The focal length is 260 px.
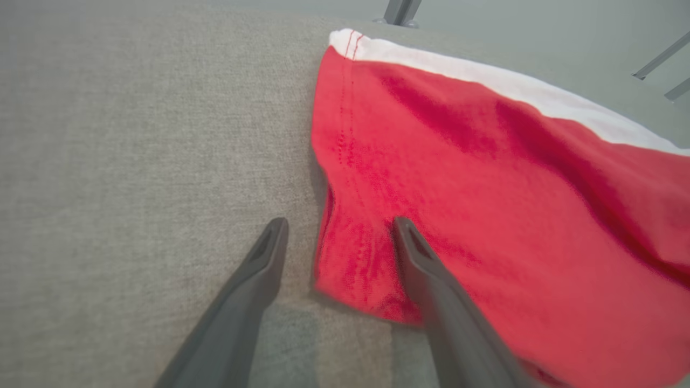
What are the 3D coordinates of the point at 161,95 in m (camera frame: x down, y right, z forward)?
(-0.049, -0.081, 0.114)

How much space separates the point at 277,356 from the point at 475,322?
57 millimetres

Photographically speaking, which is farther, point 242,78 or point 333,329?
point 242,78

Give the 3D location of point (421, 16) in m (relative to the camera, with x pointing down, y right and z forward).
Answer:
(-0.388, 0.154, 0.524)

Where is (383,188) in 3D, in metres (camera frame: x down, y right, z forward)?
(-0.008, 0.016, 0.113)

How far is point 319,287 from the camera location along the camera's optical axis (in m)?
0.089

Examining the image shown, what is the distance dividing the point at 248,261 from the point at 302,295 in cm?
2.2

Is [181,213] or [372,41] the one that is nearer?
[181,213]

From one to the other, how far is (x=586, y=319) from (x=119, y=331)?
16.4cm

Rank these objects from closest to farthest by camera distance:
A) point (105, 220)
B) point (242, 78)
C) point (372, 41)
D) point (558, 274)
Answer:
point (105, 220)
point (558, 274)
point (242, 78)
point (372, 41)

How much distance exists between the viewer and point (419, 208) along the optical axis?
0.111m

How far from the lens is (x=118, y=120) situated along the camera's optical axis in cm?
10.2

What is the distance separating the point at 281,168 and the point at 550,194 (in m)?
0.129

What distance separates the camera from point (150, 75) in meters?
0.118

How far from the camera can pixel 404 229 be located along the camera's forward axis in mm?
97

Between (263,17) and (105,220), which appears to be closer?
(105,220)

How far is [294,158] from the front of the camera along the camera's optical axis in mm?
116

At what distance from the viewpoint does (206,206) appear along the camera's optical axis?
0.311 feet

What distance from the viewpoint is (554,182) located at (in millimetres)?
131

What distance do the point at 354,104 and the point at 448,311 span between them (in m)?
0.100

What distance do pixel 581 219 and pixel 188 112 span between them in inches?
7.51

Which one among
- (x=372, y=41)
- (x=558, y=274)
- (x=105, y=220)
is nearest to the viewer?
(x=105, y=220)

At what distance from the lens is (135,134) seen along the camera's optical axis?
101 mm
